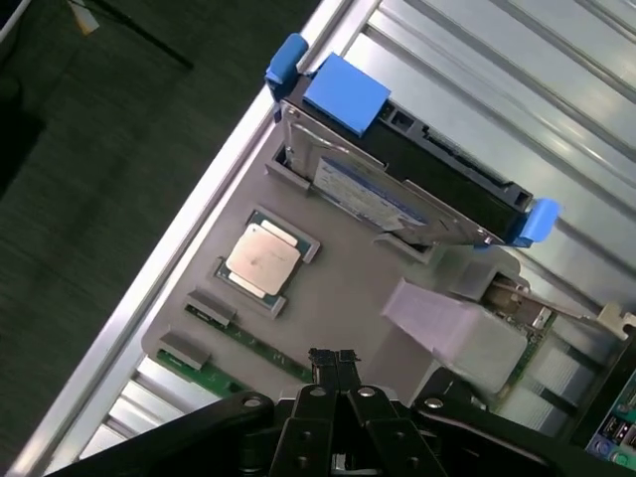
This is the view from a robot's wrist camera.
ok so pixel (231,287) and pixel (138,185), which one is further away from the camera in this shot Pixel (138,185).
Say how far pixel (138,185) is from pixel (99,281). 11.7 inches.
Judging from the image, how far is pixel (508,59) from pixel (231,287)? 11.0 inches.
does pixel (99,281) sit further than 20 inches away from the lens Yes.
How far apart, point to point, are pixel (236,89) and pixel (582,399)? 43.3 inches.
